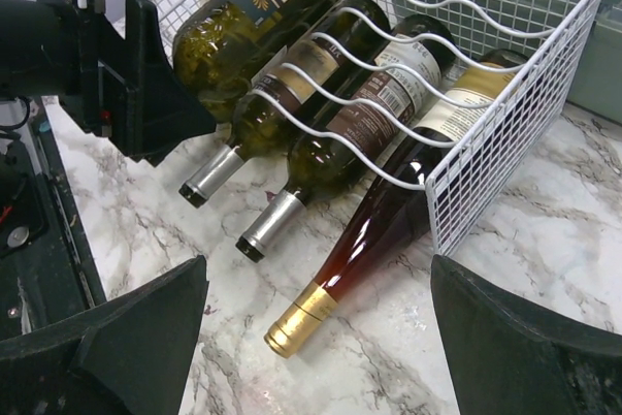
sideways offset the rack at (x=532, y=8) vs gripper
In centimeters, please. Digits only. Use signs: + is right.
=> +16.8
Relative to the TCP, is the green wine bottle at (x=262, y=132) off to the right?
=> no
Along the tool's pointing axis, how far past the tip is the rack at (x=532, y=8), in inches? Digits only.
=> 9.9
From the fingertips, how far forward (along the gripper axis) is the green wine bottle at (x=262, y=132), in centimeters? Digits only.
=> 24.6
